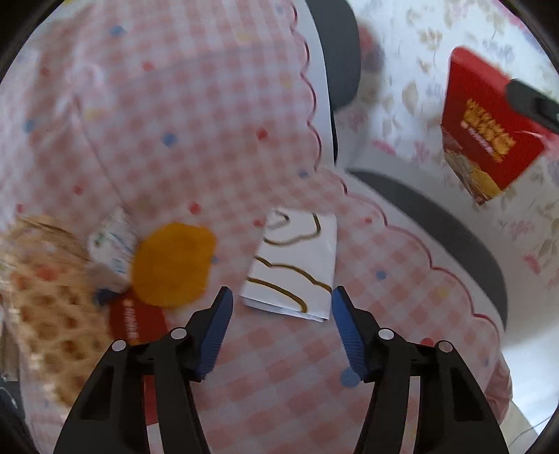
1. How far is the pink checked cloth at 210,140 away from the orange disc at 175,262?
144 mm
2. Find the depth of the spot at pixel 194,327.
79 mm
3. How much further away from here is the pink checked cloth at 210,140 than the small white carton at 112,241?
67 mm
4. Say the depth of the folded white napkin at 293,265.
187 mm
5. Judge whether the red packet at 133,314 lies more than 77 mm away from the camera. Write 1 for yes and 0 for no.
1
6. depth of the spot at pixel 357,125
498 mm
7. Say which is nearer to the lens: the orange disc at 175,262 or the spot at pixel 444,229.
The orange disc at 175,262
